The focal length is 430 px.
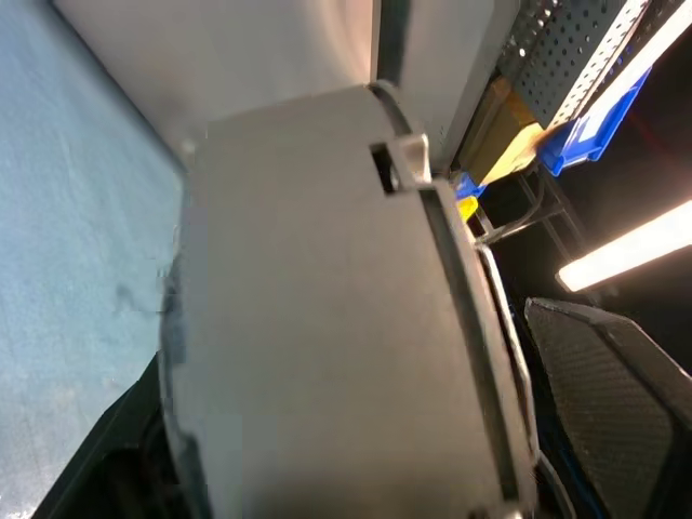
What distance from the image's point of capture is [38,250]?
26.4 centimetres

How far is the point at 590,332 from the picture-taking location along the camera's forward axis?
77 millimetres

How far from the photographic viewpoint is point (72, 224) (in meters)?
0.32

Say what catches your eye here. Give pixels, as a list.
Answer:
- motor [324,325]

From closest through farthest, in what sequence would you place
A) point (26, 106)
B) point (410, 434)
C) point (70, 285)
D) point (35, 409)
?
1. point (410, 434)
2. point (35, 409)
3. point (70, 285)
4. point (26, 106)

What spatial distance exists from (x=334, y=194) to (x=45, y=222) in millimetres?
301

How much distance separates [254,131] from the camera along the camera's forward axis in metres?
0.07

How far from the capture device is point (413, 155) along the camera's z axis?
0.07 m

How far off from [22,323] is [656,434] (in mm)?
270

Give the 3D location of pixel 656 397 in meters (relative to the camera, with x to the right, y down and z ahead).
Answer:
(0.046, 0.020, 0.062)

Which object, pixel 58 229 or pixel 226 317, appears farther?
pixel 58 229

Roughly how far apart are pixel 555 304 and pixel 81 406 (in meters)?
0.25

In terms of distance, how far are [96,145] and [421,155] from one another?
1.492 ft

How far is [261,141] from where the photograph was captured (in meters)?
0.07

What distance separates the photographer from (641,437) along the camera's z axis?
64mm

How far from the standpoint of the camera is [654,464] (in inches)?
2.43

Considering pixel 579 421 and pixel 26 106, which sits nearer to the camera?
pixel 579 421

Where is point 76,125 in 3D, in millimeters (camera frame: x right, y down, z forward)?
(-253, -130, 396)
